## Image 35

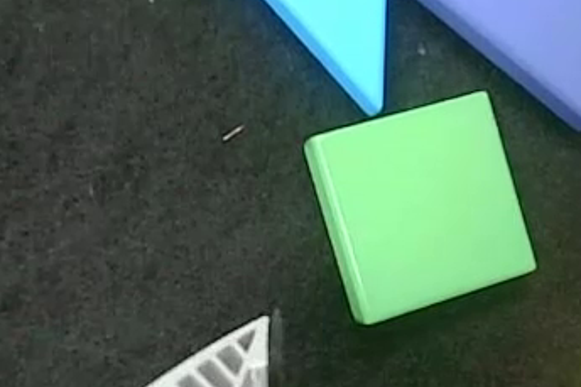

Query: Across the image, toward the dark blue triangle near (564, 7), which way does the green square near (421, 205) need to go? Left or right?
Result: right
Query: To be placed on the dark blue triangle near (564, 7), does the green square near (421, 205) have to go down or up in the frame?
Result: up
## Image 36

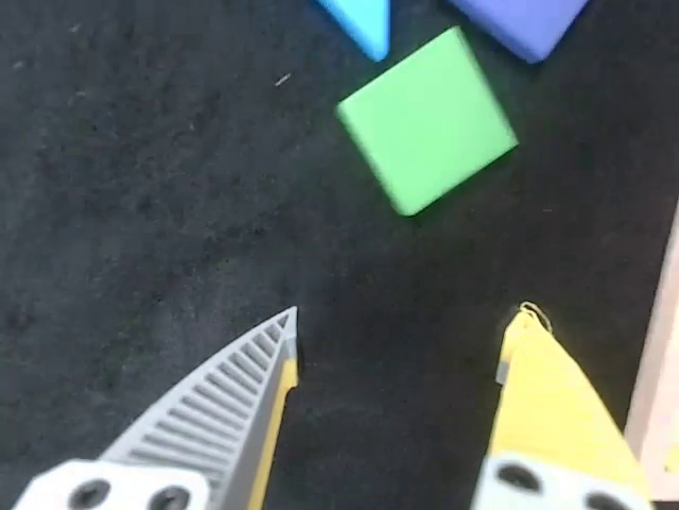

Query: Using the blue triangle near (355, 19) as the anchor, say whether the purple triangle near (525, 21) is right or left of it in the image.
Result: right
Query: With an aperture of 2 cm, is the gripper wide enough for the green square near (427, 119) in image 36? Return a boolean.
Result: false
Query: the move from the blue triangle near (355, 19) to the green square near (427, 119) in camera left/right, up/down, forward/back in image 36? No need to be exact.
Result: right: 2 cm, down: 2 cm and forward: 1 cm
